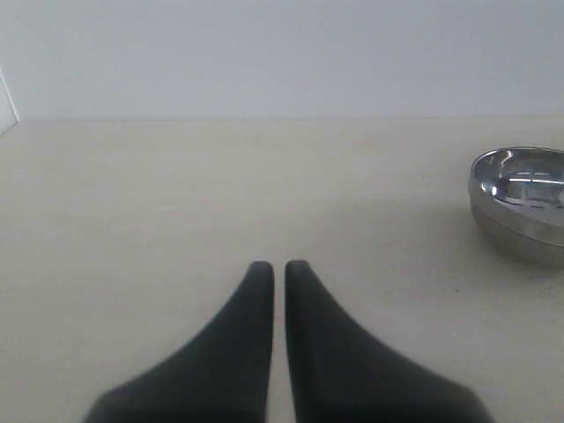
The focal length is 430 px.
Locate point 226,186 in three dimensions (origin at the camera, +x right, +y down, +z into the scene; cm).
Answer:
(-6.5, -0.7, 51.7)

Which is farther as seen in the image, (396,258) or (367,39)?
(367,39)

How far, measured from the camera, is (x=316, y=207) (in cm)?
48.0

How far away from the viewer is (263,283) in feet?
0.34

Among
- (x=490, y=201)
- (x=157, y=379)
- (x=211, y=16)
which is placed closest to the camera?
(x=157, y=379)

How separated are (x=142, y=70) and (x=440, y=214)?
18.13 inches

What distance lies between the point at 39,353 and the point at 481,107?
624 millimetres

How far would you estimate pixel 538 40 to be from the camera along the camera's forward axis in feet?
1.93

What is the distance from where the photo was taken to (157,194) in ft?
1.65

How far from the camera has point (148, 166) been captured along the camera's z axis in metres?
0.56

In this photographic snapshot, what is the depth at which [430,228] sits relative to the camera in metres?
0.45

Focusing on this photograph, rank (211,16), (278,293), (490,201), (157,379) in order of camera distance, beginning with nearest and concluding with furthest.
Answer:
1. (157,379)
2. (278,293)
3. (490,201)
4. (211,16)

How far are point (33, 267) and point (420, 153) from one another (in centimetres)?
47.0

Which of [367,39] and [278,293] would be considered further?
[367,39]

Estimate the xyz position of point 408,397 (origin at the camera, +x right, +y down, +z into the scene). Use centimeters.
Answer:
(1.7, 2.6, 5.7)

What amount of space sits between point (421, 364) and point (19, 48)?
0.67m

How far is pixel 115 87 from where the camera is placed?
0.66 metres

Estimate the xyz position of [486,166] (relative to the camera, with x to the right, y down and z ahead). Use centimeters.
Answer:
(20.3, -2.5, 42.9)

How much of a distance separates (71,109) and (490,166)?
0.60 m

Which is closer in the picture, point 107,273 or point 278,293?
point 278,293

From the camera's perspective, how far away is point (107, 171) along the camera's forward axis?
0.55 m

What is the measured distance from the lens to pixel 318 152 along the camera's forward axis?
1.933ft

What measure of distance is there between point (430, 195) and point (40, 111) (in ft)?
1.95
